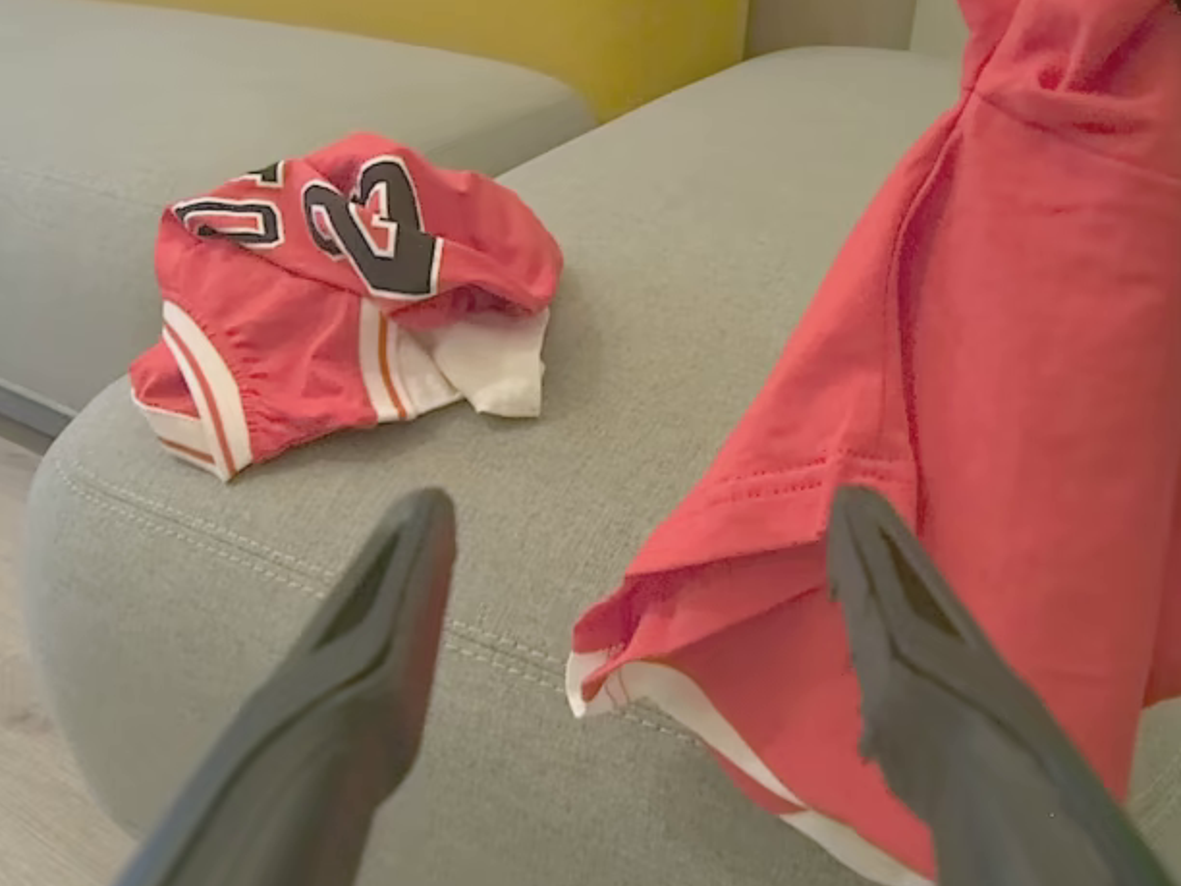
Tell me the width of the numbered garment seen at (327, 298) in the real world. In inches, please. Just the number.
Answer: 4.7
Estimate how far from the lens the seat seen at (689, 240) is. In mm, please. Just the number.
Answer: 568
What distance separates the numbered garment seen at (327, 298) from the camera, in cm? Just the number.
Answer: 40.1
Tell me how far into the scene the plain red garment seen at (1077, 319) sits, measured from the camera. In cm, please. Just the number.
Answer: 17.5
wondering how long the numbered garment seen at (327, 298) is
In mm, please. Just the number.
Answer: 183
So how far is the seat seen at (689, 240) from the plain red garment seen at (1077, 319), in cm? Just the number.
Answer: 40.5
